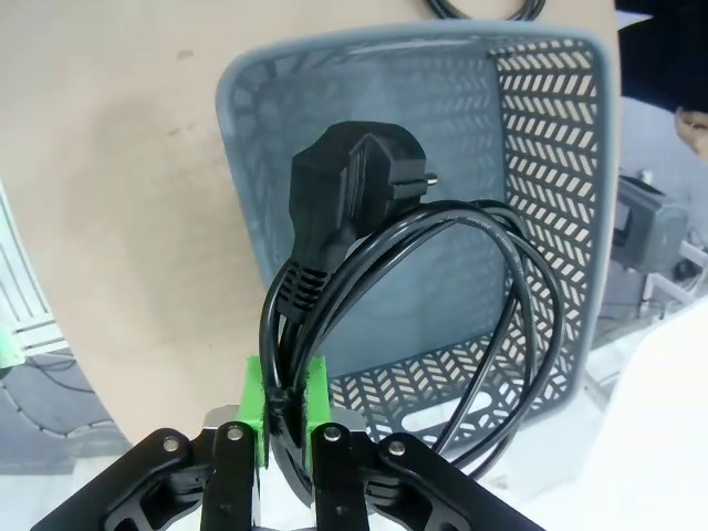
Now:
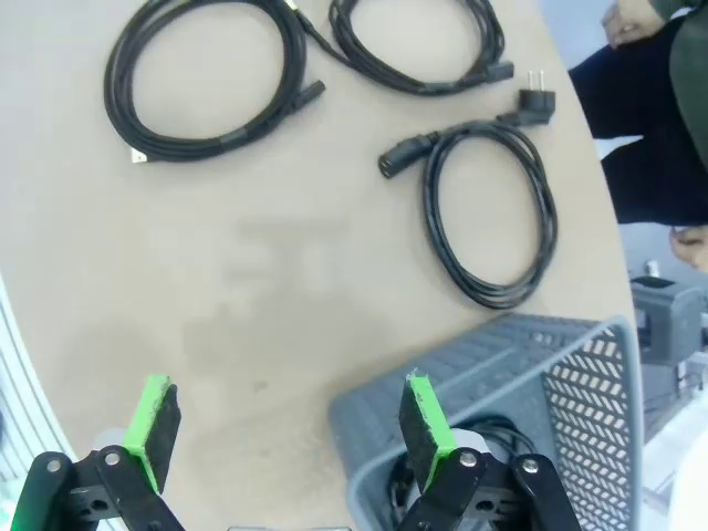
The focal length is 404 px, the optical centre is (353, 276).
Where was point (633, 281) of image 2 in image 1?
[623, 178]
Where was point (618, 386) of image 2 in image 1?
[590, 135]
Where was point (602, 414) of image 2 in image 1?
[566, 177]
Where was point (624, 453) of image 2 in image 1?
[586, 234]
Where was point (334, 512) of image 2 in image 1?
[237, 226]
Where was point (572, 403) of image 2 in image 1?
[532, 165]
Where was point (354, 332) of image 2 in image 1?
[298, 14]
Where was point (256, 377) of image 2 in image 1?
[182, 44]
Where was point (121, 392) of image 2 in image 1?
[47, 59]
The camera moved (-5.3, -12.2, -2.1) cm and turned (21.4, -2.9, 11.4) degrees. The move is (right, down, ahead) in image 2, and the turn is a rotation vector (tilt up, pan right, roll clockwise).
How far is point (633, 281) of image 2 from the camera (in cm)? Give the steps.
In image 1: (623, 178)
Lens distortion: too large to triangulate
Depth ≈ 135.4 cm
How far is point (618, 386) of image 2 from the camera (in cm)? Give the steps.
In image 1: (590, 135)
Lens distortion: too large to triangulate
Depth ≈ 25.8 cm
